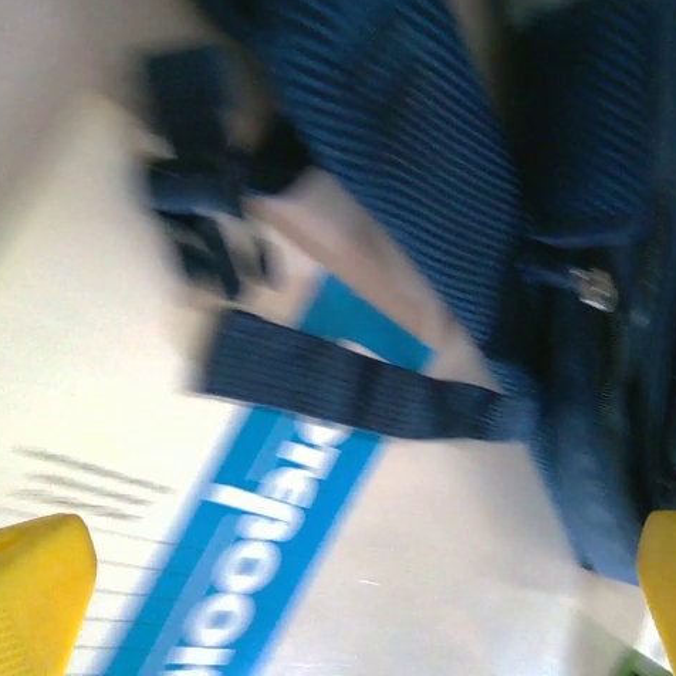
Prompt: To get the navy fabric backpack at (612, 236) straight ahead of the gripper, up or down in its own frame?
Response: Move the gripper up.

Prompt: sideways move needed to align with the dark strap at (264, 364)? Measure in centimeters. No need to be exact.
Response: 3 cm to the left.

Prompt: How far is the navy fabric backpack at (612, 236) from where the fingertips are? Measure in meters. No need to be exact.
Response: 0.13 m from the fingertips.

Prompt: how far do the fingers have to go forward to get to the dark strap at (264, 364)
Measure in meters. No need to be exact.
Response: I'd say 0.07 m.

